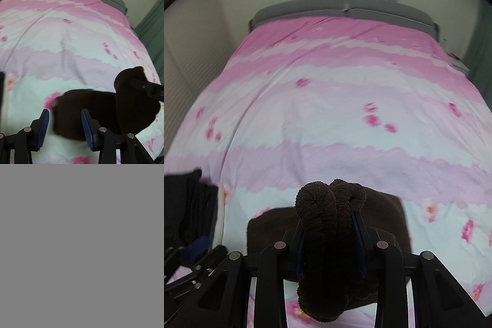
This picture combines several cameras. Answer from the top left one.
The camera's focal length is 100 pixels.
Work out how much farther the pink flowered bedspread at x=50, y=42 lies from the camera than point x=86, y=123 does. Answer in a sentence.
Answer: Along the optical axis, the pink flowered bedspread at x=50, y=42 is offset behind point x=86, y=123 by 11.1 in.
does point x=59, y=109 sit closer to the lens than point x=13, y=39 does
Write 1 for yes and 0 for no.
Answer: 1
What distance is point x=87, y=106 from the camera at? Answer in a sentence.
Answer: By my estimate, point x=87, y=106 is 9.9 in from the camera.
